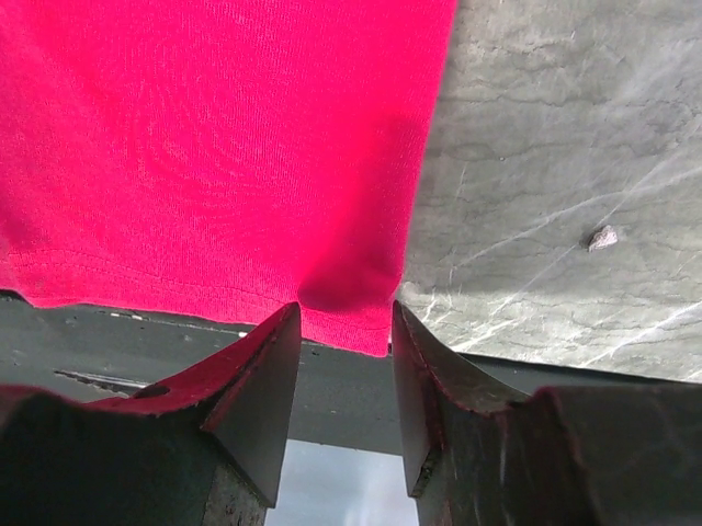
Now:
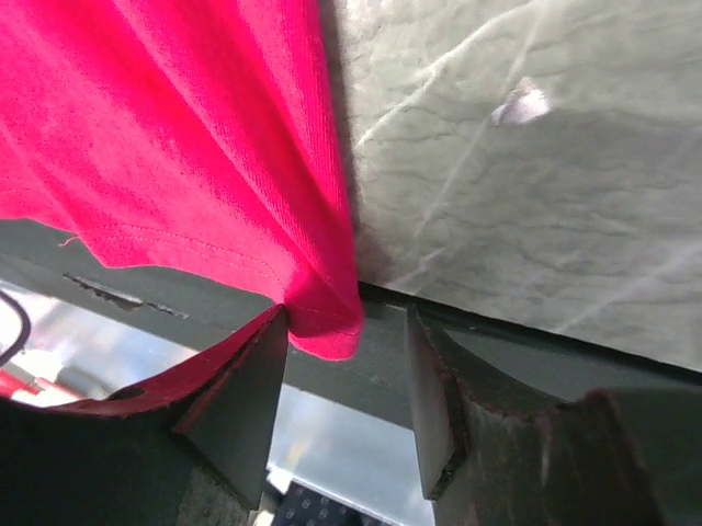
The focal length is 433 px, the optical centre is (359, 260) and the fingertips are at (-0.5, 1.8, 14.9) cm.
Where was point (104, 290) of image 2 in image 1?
[111, 382]
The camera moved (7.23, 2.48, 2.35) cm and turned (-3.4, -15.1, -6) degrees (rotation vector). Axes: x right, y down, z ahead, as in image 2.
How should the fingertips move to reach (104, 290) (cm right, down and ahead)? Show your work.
Match in image 1: (111, 382)
Lens distortion: small
With the camera's turn undone = (111, 382) rotated by (3.4, 15.1, 6) degrees = (239, 326)
Parallax in x = 239 - 104 = 135 px
Pixels from centre = 239 - 359 = -120 px
Depth = (focal length × move right - pixels from centre × move ahead) / parallax = (433 × 7.23 - (-120) × 2.35) / 135 = (3130.59 - (-282)) / 135 = 3412.59 / 135 = 25.3 cm
Right of the camera ≈ -15.1 cm
Down from the camera ≈ 1.8 cm
From the fingertips = (right, down, depth) - fingertips = (-15.1, 1.8, 25.3) - (-0.5, 1.8, 14.9) = (-14.6, 0.0, 10.4) cm
If I closed now, would that point be between the fingertips? no
